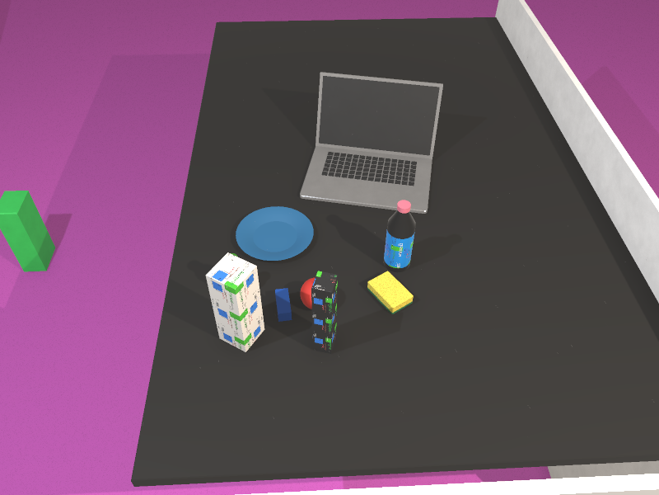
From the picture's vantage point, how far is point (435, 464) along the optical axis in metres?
1.08

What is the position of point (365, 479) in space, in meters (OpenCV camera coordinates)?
(0.123, 0.795, 1.994)

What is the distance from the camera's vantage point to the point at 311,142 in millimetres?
1787

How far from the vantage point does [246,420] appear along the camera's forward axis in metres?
1.14

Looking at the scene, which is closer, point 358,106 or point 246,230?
point 246,230

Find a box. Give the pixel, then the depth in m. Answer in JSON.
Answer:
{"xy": [236, 301], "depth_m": 1.128}

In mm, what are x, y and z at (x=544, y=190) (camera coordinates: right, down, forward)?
(602, -158, 1632)

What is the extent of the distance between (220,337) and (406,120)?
835 millimetres

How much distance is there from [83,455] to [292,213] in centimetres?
123.4

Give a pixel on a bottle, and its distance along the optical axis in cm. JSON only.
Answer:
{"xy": [399, 238], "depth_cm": 133.3}

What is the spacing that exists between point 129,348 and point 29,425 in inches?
17.37

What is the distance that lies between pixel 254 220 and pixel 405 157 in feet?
1.64

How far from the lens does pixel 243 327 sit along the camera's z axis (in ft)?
3.92

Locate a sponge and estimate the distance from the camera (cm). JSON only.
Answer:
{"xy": [390, 292], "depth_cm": 133.6}

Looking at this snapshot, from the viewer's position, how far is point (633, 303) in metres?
1.35

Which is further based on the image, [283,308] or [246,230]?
[246,230]

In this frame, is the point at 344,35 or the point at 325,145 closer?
the point at 325,145

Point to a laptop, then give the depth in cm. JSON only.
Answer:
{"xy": [373, 142], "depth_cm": 172.0}

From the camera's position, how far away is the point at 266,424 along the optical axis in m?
1.14

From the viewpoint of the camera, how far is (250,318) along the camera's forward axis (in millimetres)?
1211

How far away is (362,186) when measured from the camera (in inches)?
63.84
